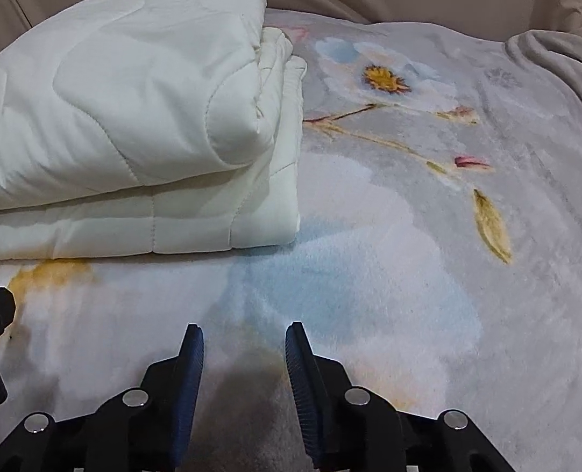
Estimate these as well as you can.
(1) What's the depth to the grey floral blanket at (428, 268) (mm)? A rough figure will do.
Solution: 166 millimetres
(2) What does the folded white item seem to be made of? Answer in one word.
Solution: Fabric
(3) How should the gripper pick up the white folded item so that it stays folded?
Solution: Grip all of its layers together and lift it slowly, keeping it level.
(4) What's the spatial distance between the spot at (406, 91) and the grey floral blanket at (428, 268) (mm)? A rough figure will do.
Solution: 243 millimetres
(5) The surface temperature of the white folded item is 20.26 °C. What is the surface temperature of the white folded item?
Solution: 20.26 °C
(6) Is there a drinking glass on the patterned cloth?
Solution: No, there is no drinking glass on it.
